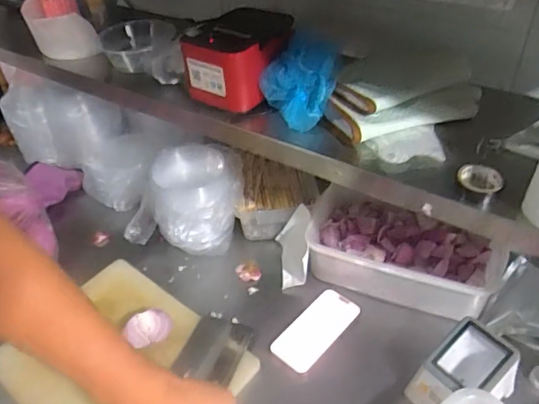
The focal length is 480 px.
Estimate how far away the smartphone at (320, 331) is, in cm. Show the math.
Opposite edges: (345, 297), (284, 362)
Real size across the line of sight: about 14.9 cm
Size in the image = sqrt((345 - 284)^2 + (362 - 297)^2) = 89 px
Depth = focal length * real size / size in the image = 480 * 14.9 / 89 = 80.4 cm
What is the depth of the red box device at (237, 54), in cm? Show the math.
Opposite edges: (180, 39), (289, 38)
Real size across the line of sight: about 16.7 cm
Size in the image = sqrt((289 - 180)^2 + (39 - 38)^2) = 109 px
Depth = focal length * real size / size in the image = 480 * 16.7 / 109 = 73.5 cm
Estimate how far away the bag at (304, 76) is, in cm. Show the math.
Opposite edges: (334, 46), (279, 113)
Real size across the line of sight: about 12.4 cm
Size in the image = sqrt((334 - 279)^2 + (113 - 46)^2) = 87 px
Depth = focal length * real size / size in the image = 480 * 12.4 / 87 = 68.4 cm
